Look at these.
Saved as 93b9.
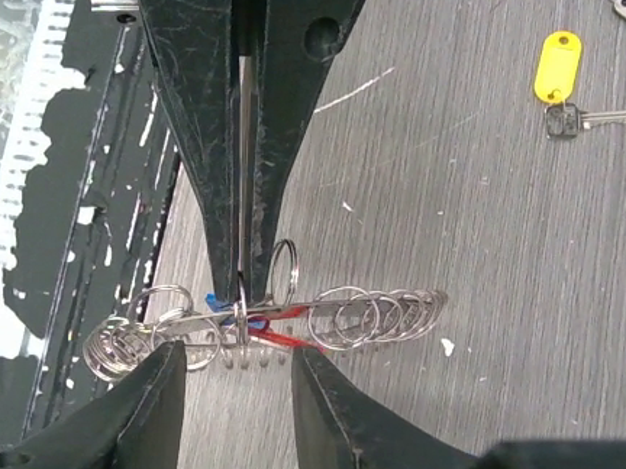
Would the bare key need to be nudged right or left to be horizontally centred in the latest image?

left

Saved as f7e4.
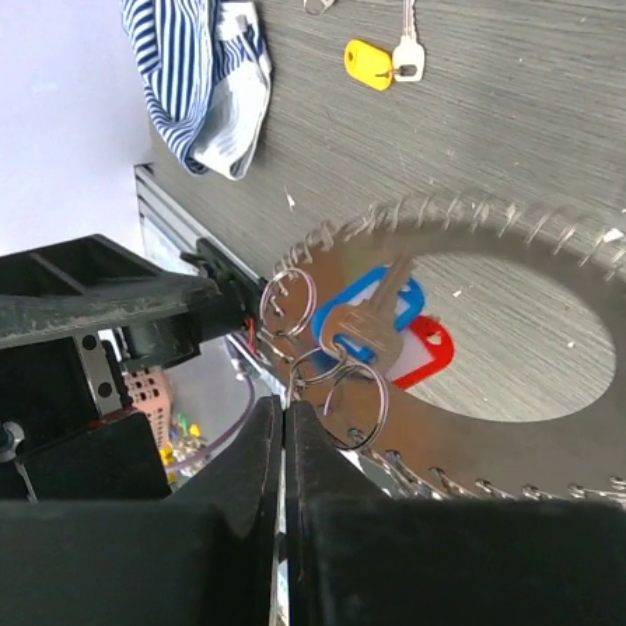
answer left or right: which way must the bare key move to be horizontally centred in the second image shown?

left

